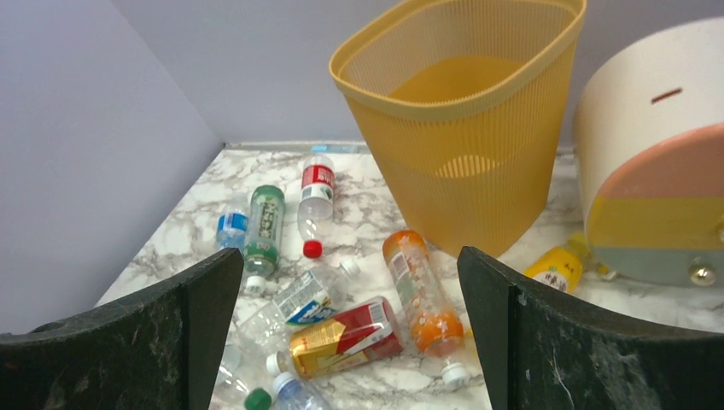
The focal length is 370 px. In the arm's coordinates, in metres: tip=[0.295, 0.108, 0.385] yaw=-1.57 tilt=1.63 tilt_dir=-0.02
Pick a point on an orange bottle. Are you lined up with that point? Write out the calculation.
Orange bottle: at (435, 326)
Going straight down, the gripper lands: below the image
Gap right in the image ~ -0.003 m
Gap up in the image ~ 0.111 m
Image right, in the arm's axes = (cos(yaw), sin(yaw)) = (cos(-1.57), sin(-1.57)) = (0.001, -1.000)
Image up, in the arm's axes = (-sin(yaw), cos(yaw)) = (1.000, 0.001)
Move = gap right * image right + gap up * image up = -0.003 * (0.001, -1.000) + 0.111 * (1.000, 0.001) = (0.111, 0.003) m
Target = tip + move = (0.295, 0.108) + (0.111, 0.003) = (0.406, 0.111) m
Length of the move = sqrt(0.111**2 + 0.003**2) = 0.111 m
Lined up (within 0.02 m)? 0.111 >= 0.02, so no
